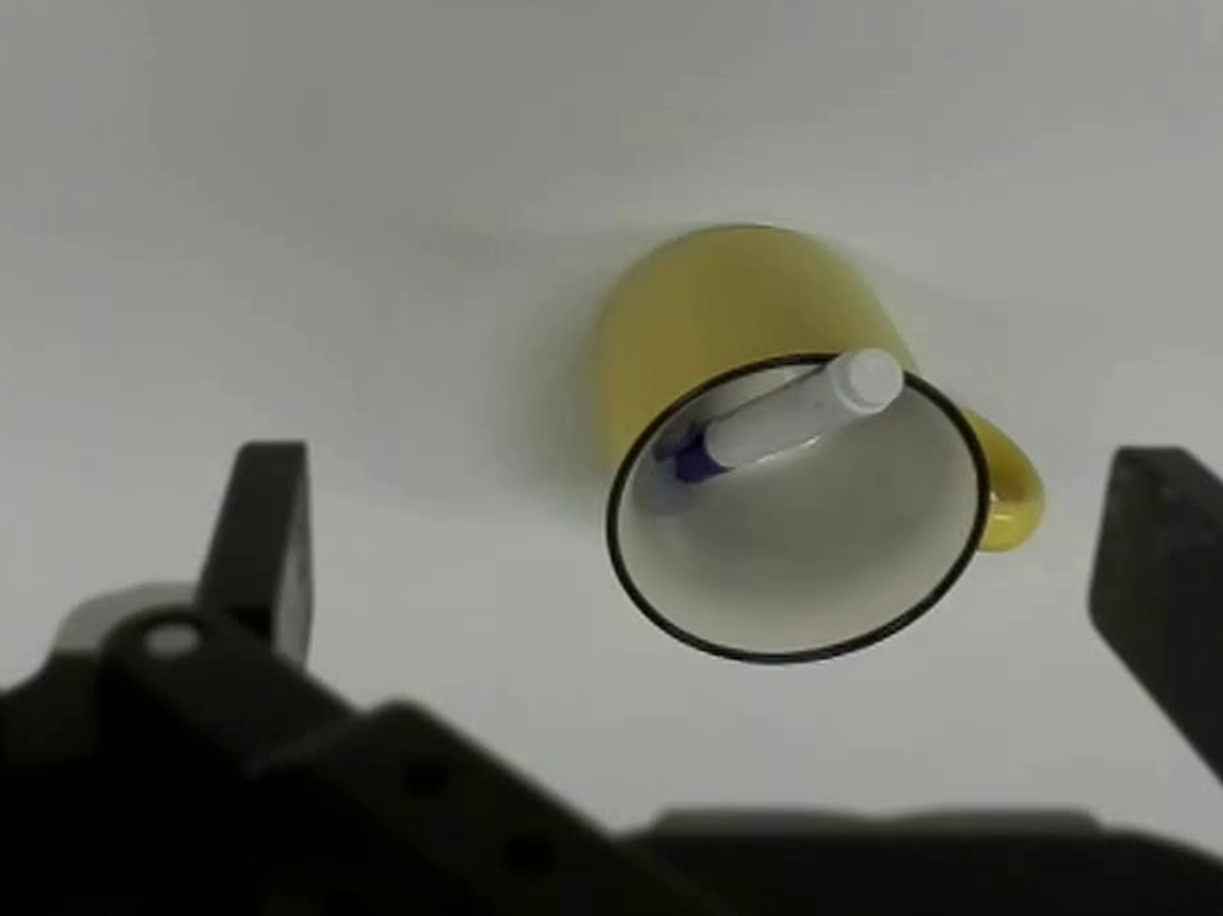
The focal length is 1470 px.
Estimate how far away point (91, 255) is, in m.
0.425
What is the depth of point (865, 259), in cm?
42.9
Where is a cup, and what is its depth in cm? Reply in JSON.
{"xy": [782, 562], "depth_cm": 41.4}
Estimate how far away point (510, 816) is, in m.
0.089
